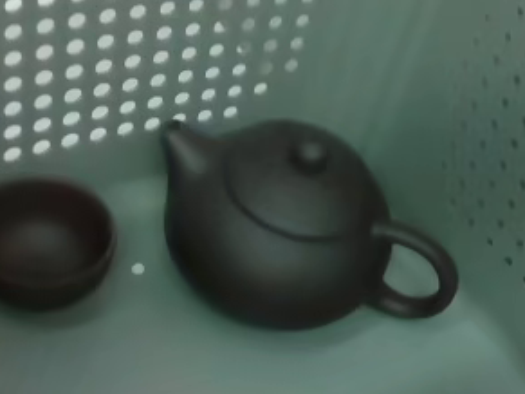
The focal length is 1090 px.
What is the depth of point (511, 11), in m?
0.36
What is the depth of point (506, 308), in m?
0.41
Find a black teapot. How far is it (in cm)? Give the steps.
Position in the image: (280, 228)
Edge pixels: (166, 225), (403, 225)
Size in pixels = 403 - 166 = 237 px
Real size ≈ 8.3 cm
Distance = focal length * real size / size in pixels = 1090 * 8.3 / 237 = 38.2 cm
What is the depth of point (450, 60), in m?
0.39
